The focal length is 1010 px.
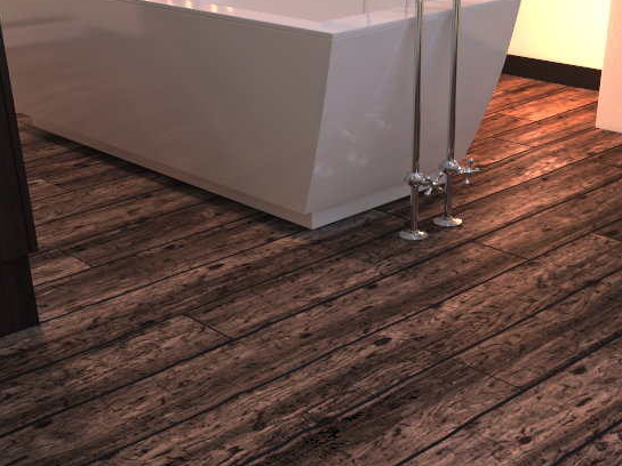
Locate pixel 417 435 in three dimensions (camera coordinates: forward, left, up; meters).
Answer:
(2.07, -0.22, -0.42)

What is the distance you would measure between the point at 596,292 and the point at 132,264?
4.23 feet

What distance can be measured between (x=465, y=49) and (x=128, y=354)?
1.39 m

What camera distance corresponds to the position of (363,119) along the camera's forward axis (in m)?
2.89

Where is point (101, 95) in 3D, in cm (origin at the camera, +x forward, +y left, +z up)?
(360, 75, 49)

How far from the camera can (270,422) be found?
2129 mm

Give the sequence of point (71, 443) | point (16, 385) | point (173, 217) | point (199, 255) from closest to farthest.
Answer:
point (71, 443) < point (16, 385) < point (199, 255) < point (173, 217)

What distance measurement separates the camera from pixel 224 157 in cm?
318

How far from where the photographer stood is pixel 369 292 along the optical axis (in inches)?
106

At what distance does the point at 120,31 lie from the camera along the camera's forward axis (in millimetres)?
3354

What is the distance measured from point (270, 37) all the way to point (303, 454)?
1262 mm

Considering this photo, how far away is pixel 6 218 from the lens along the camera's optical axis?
2.40m

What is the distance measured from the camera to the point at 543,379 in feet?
7.45

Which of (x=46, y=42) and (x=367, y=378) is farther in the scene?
(x=46, y=42)

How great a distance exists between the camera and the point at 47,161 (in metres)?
3.84

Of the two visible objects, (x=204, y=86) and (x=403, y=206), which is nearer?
(x=204, y=86)

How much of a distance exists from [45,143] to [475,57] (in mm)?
1848

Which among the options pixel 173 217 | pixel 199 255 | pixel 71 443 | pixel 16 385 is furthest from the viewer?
pixel 173 217

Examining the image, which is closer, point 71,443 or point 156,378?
point 71,443

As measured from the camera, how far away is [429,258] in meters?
2.91

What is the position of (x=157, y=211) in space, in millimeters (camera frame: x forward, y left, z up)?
(3309, 503, 69)

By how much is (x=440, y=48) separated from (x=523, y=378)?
111cm

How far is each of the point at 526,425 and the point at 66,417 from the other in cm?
97
